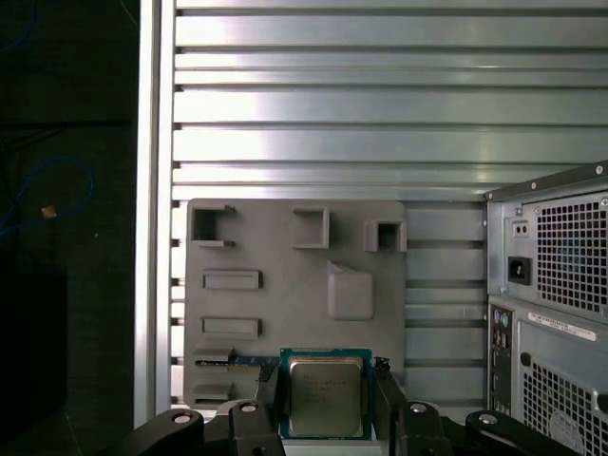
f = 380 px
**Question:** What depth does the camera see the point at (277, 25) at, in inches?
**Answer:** Approx. 15.1 in

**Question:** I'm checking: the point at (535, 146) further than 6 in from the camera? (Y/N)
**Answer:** Y

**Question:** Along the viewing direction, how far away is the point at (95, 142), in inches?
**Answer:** Approx. 48.0 in

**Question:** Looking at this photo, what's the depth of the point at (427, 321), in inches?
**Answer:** Approx. 14.8 in

